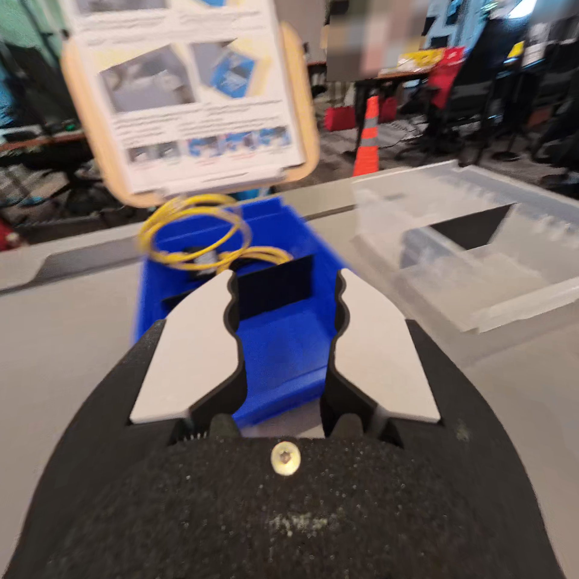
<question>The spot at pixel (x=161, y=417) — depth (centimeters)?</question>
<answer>6.0 cm</answer>
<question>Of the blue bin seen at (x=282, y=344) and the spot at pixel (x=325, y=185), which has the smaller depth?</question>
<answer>the blue bin seen at (x=282, y=344)</answer>
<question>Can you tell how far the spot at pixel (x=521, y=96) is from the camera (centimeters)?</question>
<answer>242.3 cm</answer>
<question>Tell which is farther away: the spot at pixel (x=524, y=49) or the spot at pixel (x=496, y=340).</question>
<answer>the spot at pixel (x=524, y=49)</answer>
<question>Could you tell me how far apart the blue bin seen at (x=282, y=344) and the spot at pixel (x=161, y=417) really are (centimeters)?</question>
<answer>25.7 cm</answer>
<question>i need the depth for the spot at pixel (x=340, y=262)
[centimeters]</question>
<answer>26.4 cm</answer>
